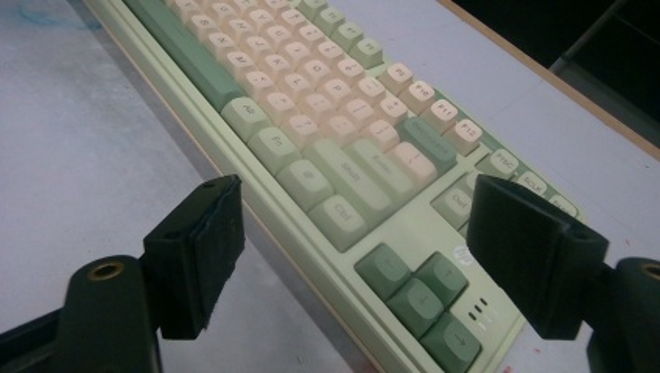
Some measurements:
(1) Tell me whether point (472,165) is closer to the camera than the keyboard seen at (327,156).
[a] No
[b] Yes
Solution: a
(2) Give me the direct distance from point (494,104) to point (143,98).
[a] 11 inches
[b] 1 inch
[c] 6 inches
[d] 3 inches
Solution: a
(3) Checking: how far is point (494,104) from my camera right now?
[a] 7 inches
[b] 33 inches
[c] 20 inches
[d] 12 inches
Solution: d
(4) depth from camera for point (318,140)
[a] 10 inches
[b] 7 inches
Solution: b
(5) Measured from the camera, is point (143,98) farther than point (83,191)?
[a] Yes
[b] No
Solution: a
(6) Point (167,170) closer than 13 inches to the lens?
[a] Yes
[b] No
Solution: a
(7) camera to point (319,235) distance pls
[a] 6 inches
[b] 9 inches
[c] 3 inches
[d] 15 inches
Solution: a
